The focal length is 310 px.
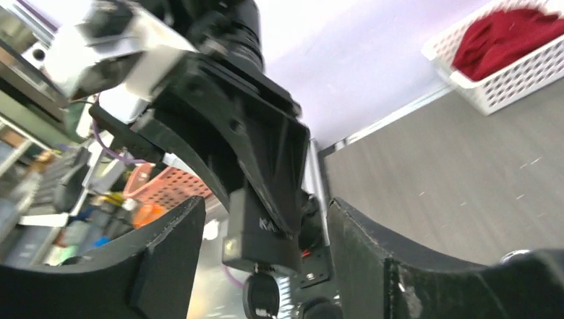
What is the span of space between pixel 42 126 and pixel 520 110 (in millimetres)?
4506

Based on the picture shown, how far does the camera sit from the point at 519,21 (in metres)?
0.55

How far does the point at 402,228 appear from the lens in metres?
0.54

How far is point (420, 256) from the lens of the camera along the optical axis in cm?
7.6

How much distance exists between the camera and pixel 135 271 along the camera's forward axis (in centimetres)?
7.1

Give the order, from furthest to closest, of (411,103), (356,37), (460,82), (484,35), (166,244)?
(411,103)
(356,37)
(484,35)
(460,82)
(166,244)

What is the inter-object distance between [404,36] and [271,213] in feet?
2.10

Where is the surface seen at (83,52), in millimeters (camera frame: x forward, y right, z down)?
(160, -105, -56)

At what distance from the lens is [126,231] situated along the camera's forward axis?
327.1 cm

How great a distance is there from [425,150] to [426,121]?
0.08 meters

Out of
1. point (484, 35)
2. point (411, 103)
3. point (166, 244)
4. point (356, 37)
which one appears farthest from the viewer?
point (411, 103)

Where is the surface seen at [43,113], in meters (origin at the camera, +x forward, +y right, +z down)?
(3.580, -2.838, -0.542)

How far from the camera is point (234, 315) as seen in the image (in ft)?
2.05

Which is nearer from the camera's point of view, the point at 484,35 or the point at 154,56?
the point at 154,56

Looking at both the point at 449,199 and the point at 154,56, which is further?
the point at 449,199

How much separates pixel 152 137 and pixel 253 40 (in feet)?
0.37

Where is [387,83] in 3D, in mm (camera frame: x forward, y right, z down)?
(766, 253, -183)

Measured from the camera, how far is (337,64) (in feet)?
2.39

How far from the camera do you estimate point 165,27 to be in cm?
19.2

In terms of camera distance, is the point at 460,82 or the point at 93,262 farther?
the point at 460,82

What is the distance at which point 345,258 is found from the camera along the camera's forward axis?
0.375 ft

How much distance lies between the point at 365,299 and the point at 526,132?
0.57 meters

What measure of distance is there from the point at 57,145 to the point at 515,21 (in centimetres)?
446.8
